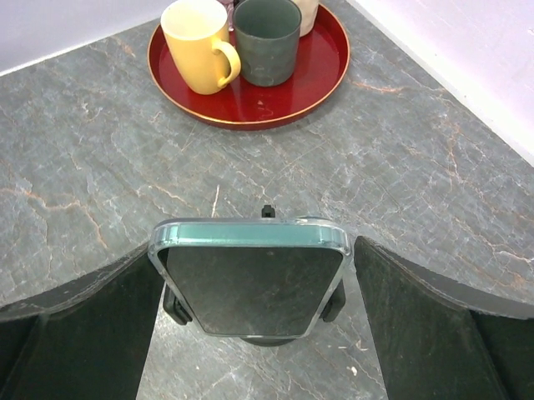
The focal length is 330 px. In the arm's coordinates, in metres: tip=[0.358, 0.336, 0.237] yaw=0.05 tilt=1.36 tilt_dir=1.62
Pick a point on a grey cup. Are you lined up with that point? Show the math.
Grey cup: pixel (265, 24)
Where the gripper would land if it went straight down: (261, 246)
Gap right in the image ≈ 0.008 m
Gap up in the image ≈ 0.370 m
Image right, in the arm's axes = (cos(yaw), sin(yaw)) = (cos(0.05), sin(0.05)) = (0.999, 0.050)
Image up, in the arm's axes = (-sin(yaw), cos(yaw)) = (-0.050, 0.999)
Move = gap right × image right + gap up × image up = 0.008 × (0.999, 0.050) + 0.370 × (-0.050, 0.999) = (-0.011, 0.370) m
Goal = tip + move = (0.358, 0.336) + (-0.011, 0.370) = (0.347, 0.706) m
Length of the move = √((-0.011)² + 0.370²) = 0.370 m
Lined up (within 0.02 m)? 0.370 ≥ 0.02, so no
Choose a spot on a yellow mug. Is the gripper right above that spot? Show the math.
Yellow mug: pixel (193, 24)
Where the gripper would land if it went straight down: (261, 246)
Gap right in the image ≈ -0.081 m
Gap up in the image ≈ 0.324 m
Image right, in the arm's axes = (cos(yaw), sin(yaw)) = (cos(0.05), sin(0.05)) = (0.999, 0.050)
Image up, in the arm's axes = (-sin(yaw), cos(yaw)) = (-0.050, 0.999)
Move = gap right × image right + gap up × image up = -0.081 × (0.999, 0.050) + 0.324 × (-0.050, 0.999) = (-0.097, 0.320) m
Goal = tip + move = (0.358, 0.336) + (-0.097, 0.320) = (0.261, 0.656) m
Length of the move = √((-0.097)² + 0.320²) = 0.334 m
Lined up (within 0.02 m)? 0.334 ≥ 0.02, so no
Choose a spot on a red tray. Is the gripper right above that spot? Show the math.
Red tray: pixel (244, 106)
Where the gripper would land if it went straight down: (261, 246)
Gap right in the image ≈ -0.023 m
Gap up in the image ≈ 0.286 m
Image right, in the arm's axes = (cos(yaw), sin(yaw)) = (cos(0.05), sin(0.05)) = (0.999, 0.050)
Image up, in the arm's axes = (-sin(yaw), cos(yaw)) = (-0.050, 0.999)
Move = gap right × image right + gap up × image up = -0.023 × (0.999, 0.050) + 0.286 × (-0.050, 0.999) = (-0.037, 0.285) m
Goal = tip + move = (0.358, 0.336) + (-0.037, 0.285) = (0.321, 0.621) m
Length of the move = √((-0.037)² + 0.285²) = 0.287 m
Lined up (within 0.02 m)? 0.287 ≥ 0.02, so no
